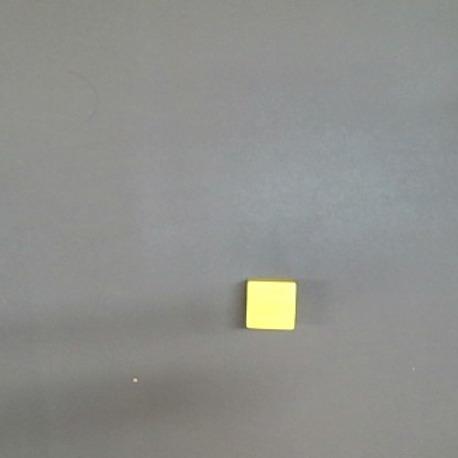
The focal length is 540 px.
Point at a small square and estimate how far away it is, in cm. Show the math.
Location: (269, 307)
Edge pixels: (245, 305), (297, 305)
Apparent size = 297 - 245 = 52 px
Physical size ≈ 5.2 cm
Depth = focal length · physical size / apparent size = 540 · 5.2 / 52 = 54.0 cm
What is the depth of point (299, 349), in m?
0.602
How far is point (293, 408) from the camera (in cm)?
60.8
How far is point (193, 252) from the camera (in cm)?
59.7
